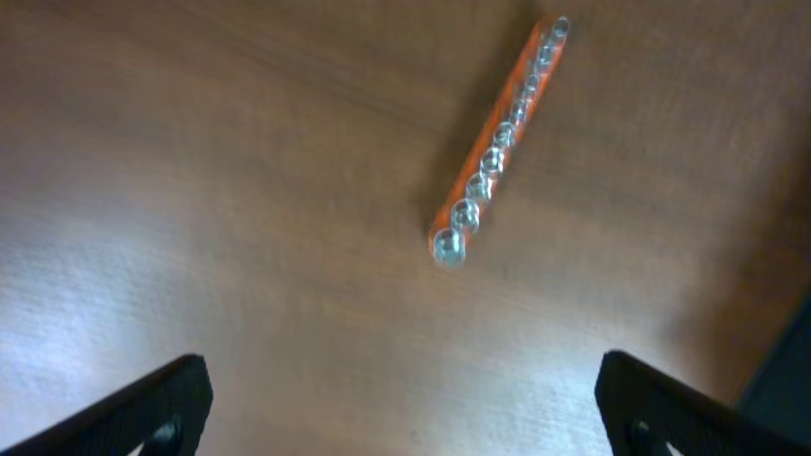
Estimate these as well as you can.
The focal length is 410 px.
Are the gripper fingertips closer than 30 centimetres to the orange socket rail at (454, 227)?
A) No
B) Yes
B
